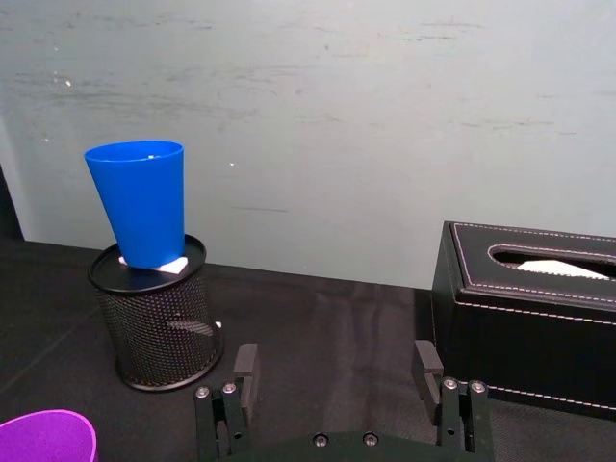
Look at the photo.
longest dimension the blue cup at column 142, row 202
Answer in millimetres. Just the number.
93
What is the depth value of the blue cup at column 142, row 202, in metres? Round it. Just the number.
0.24
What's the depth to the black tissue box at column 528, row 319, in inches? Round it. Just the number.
10
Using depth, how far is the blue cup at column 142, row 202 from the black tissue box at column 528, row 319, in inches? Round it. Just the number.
11
